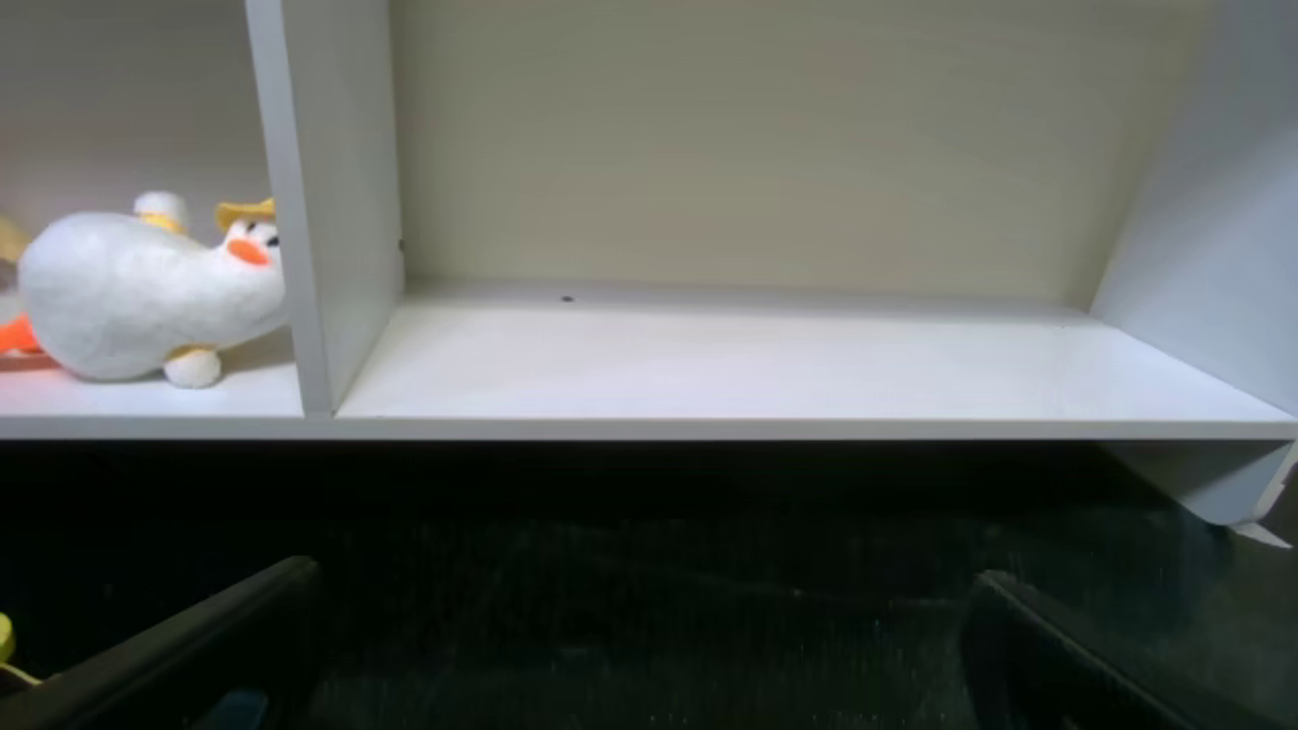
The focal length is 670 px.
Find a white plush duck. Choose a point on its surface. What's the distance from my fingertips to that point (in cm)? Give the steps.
Where the fingertips would meet: pixel (647, 575), depth ≈ 9.9 cm
White plush duck: pixel (142, 301), depth ≈ 29.1 cm
Ahead = object depth - fingertip depth = 29.1 - 9.9 = 19.2 cm
Right of the fingertips ≈ -22.3 cm
Down from the fingertips ≈ -6.2 cm
Total distance = √(ahead² + right² + down²) = √(19.2² + (-22.3)² + (-6.2)²) = 30.1 cm
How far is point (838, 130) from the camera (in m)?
0.451
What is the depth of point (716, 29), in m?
0.415
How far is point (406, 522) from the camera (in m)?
0.376
